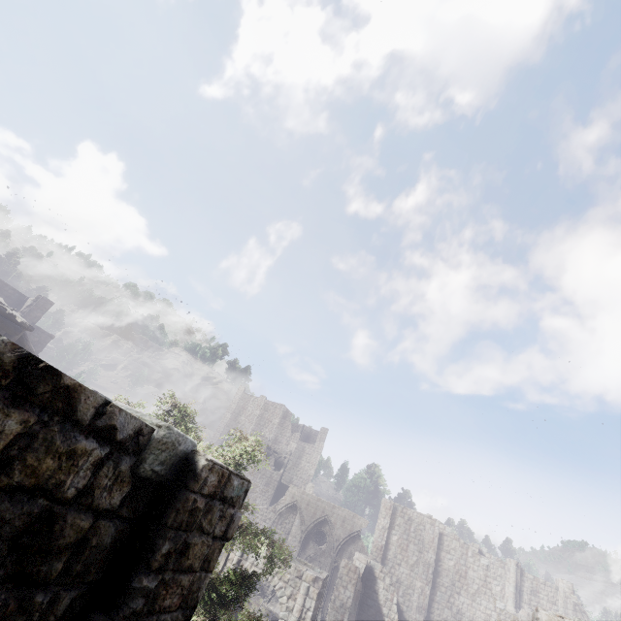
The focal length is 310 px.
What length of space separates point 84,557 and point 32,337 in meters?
35.7

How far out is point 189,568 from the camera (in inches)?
129

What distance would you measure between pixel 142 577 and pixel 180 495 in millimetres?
654

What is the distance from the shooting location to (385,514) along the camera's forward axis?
1398 inches

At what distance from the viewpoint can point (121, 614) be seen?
2.60 meters

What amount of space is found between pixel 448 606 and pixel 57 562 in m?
41.3

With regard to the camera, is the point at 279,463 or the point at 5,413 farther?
the point at 279,463

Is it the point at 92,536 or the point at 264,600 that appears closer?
the point at 92,536

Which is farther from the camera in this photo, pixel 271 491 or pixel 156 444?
pixel 271 491

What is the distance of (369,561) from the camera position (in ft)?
84.2

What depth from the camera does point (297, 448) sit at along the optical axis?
59.8 m

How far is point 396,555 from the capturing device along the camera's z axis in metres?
33.3

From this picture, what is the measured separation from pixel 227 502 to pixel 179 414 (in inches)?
335

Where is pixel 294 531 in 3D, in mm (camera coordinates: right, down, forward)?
(-1879, 25905, 36438)

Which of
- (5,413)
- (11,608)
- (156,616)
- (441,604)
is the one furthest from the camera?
(441,604)

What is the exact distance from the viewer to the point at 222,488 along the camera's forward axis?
11.8 feet

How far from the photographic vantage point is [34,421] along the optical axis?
6.72 feet

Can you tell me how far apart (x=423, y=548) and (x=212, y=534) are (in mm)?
39137

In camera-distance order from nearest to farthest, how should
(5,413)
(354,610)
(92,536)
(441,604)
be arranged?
(5,413) < (92,536) < (354,610) < (441,604)

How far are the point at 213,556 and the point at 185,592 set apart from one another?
16.8 inches

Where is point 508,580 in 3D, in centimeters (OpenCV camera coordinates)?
(2319, 3158, 3628)

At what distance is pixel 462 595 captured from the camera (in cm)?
3019

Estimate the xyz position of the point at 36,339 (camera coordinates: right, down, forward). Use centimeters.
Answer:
(-2575, 269, 2917)
